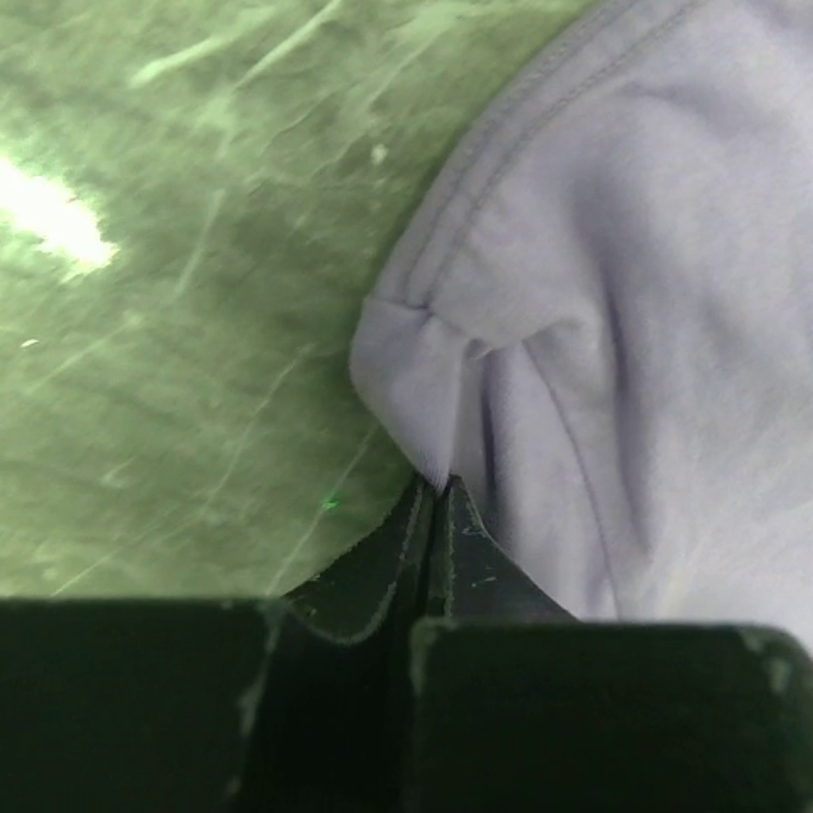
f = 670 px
[request] How should I move, left or right, to get my gripper in line with the cloth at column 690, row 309? Tell me briefly.
[reply] Right.
[request] how far in front of the tool tip is the cloth, along the approach
Tell me briefly.
[reply] Still 3.1 cm.
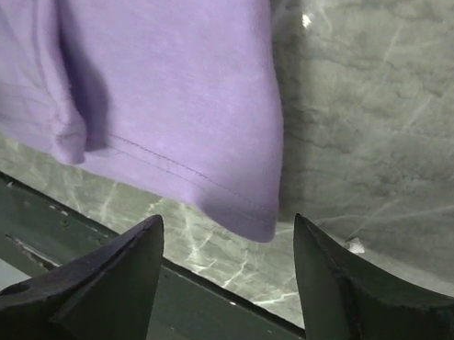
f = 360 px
[request] How should I move, left or right, to get my gripper in line with the lavender t-shirt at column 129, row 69? Tell me briefly.
[reply] Left.
[request] how far in front of the tool tip is the lavender t-shirt, along the approach
Tell me briefly.
[reply] Still 4.4 cm.
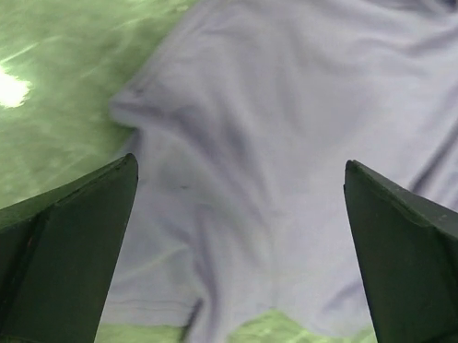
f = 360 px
[request] How should I move, left or right, to get my gripper in line with the cloth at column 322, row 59? Tell me briefly.
[reply] Right.
[request] how far in front of the tool tip is the cloth, along the approach
Tell me briefly.
[reply] Still 11.9 cm.
